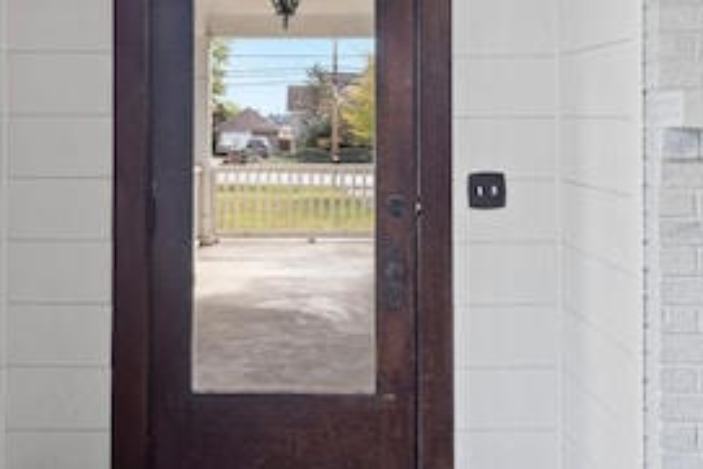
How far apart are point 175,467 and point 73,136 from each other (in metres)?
1.09

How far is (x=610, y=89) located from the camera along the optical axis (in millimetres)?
2456

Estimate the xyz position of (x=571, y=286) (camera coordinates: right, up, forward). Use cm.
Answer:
(66, -15, 284)

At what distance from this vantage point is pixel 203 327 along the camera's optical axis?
2.90 meters

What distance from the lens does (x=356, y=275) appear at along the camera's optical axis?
294 centimetres

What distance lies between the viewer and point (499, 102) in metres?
2.87

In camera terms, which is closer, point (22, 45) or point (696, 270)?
point (696, 270)

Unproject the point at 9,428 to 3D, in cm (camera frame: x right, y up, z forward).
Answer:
(-107, -60, 284)

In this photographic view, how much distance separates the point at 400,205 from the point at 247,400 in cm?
78

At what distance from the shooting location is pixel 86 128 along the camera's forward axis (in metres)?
2.78

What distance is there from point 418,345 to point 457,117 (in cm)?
73

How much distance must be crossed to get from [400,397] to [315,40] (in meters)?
1.17

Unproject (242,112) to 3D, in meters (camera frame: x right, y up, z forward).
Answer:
(-0.35, 0.39, 2.87)

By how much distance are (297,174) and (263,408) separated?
0.75 m

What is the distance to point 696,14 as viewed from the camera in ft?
7.21

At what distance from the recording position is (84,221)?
2810 mm

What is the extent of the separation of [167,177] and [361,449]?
3.47 ft

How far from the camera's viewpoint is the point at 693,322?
7.47 ft

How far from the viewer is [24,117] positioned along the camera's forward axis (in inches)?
109

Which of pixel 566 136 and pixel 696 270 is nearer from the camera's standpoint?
pixel 696 270
